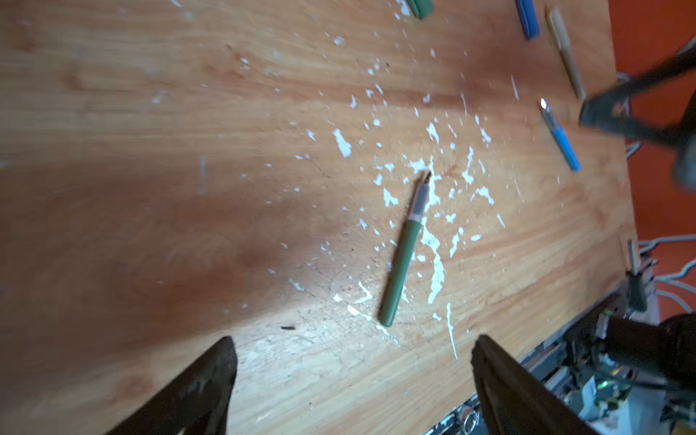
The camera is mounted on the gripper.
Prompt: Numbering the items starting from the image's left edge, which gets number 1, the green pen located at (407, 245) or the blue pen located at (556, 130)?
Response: the green pen

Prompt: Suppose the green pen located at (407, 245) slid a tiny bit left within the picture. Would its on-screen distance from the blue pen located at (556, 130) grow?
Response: yes

